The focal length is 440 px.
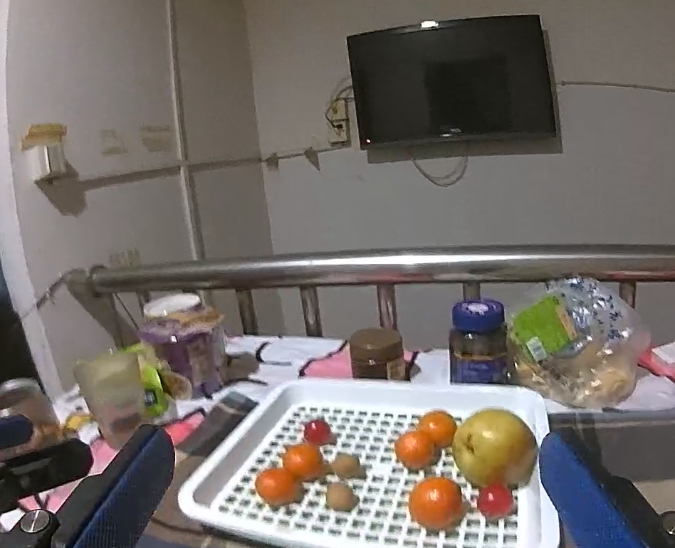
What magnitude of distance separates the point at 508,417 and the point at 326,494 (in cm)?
16.8

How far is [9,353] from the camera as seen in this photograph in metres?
0.924

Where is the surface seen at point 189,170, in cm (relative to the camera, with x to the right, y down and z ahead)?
(-52.8, -37.4, 147.8)

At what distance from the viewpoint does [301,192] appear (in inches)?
74.73

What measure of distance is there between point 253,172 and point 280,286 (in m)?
1.189

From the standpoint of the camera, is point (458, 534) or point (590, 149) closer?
point (458, 534)

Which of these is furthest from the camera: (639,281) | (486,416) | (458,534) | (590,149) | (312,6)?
(312,6)

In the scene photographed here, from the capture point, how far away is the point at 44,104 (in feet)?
2.929

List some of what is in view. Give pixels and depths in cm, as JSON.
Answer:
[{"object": "pear", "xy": [493, 445], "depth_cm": 31.2}, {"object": "cherry tomato", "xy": [318, 433], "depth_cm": 43.1}]

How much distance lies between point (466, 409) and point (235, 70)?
5.642ft

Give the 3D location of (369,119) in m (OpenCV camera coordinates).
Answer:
(0.122, -0.605, 1.631)

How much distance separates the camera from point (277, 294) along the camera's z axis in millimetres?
2022

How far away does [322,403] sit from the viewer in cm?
52.2

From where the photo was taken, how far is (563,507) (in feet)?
0.275

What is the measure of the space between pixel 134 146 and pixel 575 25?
1632 millimetres

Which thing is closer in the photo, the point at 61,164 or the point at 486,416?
the point at 486,416

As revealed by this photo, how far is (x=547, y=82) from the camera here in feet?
4.440

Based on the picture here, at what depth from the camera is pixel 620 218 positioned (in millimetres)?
1430
